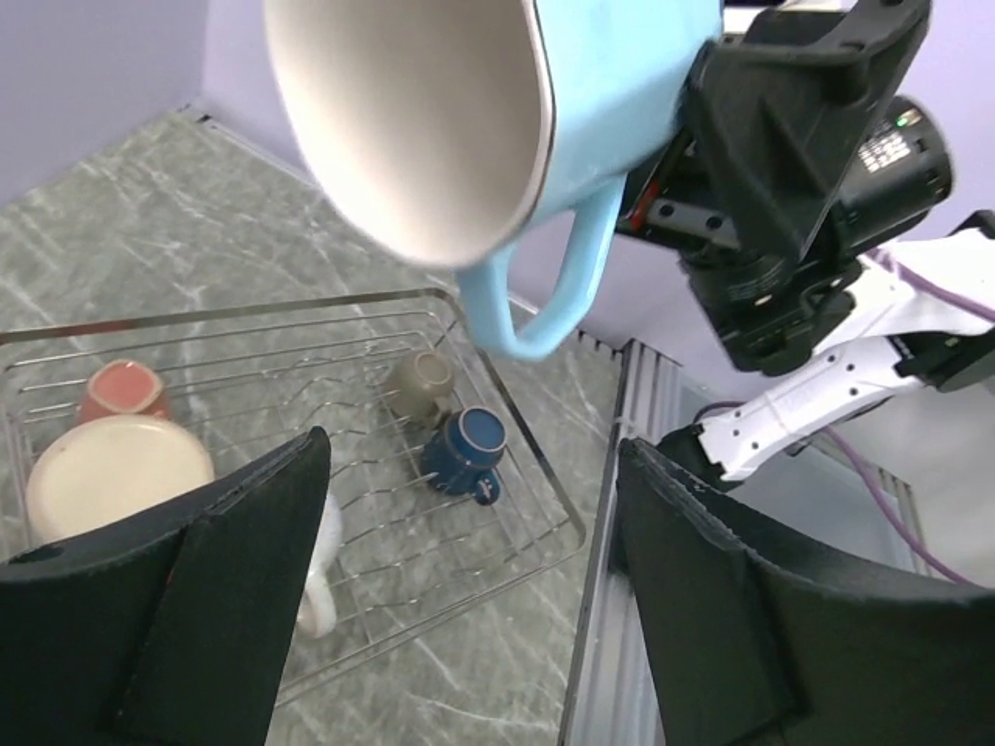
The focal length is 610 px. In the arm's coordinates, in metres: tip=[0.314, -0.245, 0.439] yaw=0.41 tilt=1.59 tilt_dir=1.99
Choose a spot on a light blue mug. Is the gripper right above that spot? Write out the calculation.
Light blue mug: at (454, 123)
Going straight down, the gripper lands at: (255, 737)
Offset right in the image ≈ -0.027 m, after correcting for the viewing angle (in raw pixels, the point is right of the landing spot)
Offset up in the image ≈ 0.046 m
Image right, in the arm's axes = (cos(yaw), sin(yaw)) = (cos(0.41), sin(0.41)) = (0.917, 0.399)
Image up, in the arm's axes = (-sin(yaw), cos(yaw)) = (-0.399, 0.917)
Move = offset right * image right + offset up * image up = -0.027 * (0.917, 0.399) + 0.046 * (-0.399, 0.917) = (-0.043, 0.031) m
Target = tip + move = (0.314, -0.245) + (-0.043, 0.031) = (0.271, -0.214) m
Length of the move = sqrt((-0.043)^2 + 0.031^2) = 0.053 m
Lined up (within 0.02 m)? 0.053 >= 0.02, so no
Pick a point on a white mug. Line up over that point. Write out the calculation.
White mug: at (316, 614)
Going straight down, the gripper lands at: (255, 737)
Offset right in the image ≈ 0.014 m
Offset up in the image ≈ 0.066 m
Image right, in the arm's axes = (cos(yaw), sin(yaw)) = (cos(0.41), sin(0.41)) = (0.917, 0.399)
Image up, in the arm's axes = (-sin(yaw), cos(yaw)) = (-0.399, 0.917)
Move = offset right * image right + offset up * image up = 0.014 * (0.917, 0.399) + 0.066 * (-0.399, 0.917) = (-0.013, 0.066) m
Target = tip + move = (0.314, -0.245) + (-0.013, 0.066) = (0.301, -0.179) m
Length of the move = sqrt((-0.013)^2 + 0.066^2) = 0.067 m
Lined up already (within 0.02 m)? 0.067 >= 0.02, so no
